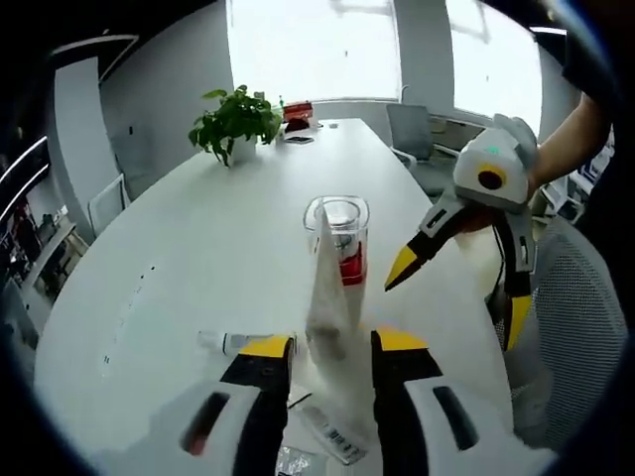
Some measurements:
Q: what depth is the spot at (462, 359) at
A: roughly 17.5 cm
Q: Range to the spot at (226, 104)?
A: roughly 62.2 cm
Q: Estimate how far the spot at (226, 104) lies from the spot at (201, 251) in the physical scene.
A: roughly 60.3 cm
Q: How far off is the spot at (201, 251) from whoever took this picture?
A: roughly 36.8 cm
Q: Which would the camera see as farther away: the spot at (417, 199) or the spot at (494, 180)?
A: the spot at (417, 199)
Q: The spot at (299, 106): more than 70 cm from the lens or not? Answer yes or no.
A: yes
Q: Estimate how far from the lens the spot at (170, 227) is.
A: roughly 45.4 cm
